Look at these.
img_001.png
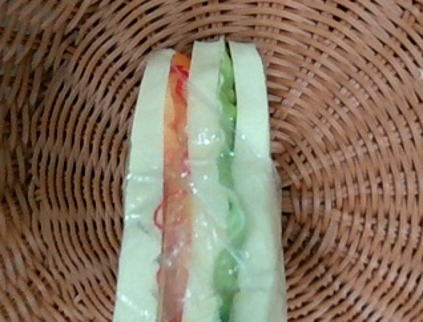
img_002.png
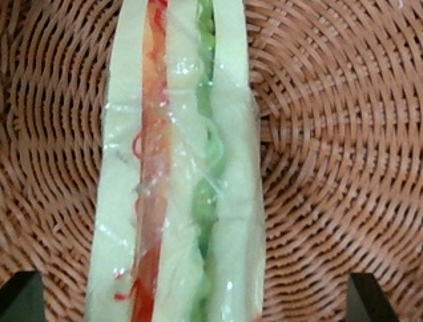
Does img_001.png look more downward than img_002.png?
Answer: no
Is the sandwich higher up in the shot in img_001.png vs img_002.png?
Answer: no
